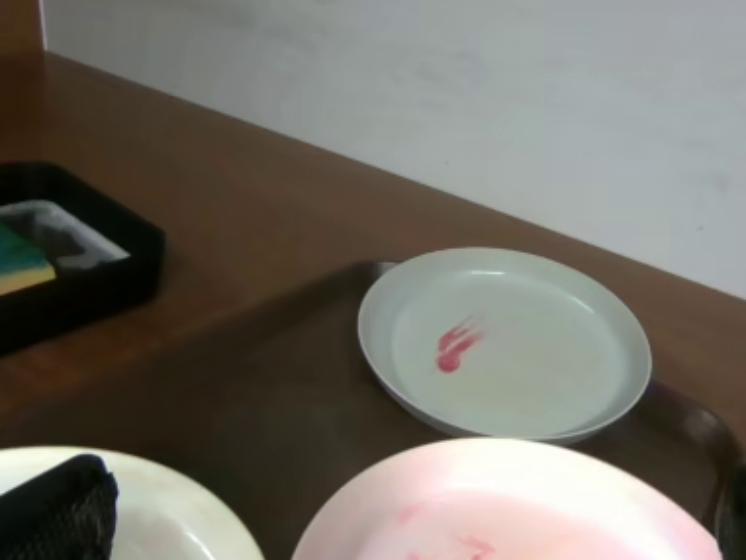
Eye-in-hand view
Please say if the tray seen at (243, 396) is on the left or right of the tool.
Left.
Determine the axial distance between the fingertips and the tray seen at (243, 396). I need it in centimetres.
22.6 cm.
Tell me if the back plate seen at (506, 339) is further right than the fingers. Yes or no?
Yes.
